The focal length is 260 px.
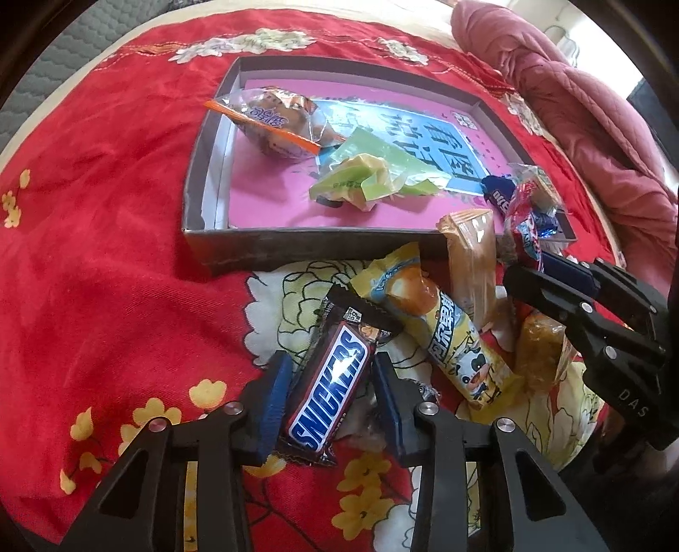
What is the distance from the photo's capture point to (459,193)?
180mm

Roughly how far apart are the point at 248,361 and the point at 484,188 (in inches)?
8.88

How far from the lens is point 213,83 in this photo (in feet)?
0.58

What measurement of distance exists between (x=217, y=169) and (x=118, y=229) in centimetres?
7.2

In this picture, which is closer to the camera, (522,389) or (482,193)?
(522,389)

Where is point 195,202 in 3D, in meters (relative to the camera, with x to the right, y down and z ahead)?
(-0.066, -0.042, 0.107)

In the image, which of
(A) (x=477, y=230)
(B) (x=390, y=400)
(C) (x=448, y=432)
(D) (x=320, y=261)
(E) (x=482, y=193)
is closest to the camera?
(C) (x=448, y=432)

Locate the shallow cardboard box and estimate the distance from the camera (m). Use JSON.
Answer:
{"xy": [297, 244], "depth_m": 0.113}

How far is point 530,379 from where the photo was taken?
0.12 meters

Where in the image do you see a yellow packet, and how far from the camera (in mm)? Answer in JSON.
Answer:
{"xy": [441, 327], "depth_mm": 115}

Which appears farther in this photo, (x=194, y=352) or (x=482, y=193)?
(x=482, y=193)

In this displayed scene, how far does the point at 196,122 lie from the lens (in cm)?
15.1

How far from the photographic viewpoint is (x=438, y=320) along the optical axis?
0.12 m

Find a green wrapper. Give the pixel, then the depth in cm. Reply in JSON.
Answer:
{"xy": [369, 174], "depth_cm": 12.7}

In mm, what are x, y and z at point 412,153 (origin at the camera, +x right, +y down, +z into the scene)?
(63, -111, 184)

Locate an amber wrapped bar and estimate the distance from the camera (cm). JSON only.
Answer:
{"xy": [471, 263], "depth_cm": 11.4}

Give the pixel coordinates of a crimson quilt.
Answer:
[573, 106]

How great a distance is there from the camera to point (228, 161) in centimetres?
14.6

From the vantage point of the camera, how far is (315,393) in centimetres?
9.8

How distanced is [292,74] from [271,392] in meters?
0.28

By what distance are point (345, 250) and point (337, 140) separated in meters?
0.10

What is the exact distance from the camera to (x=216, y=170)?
0.14 metres
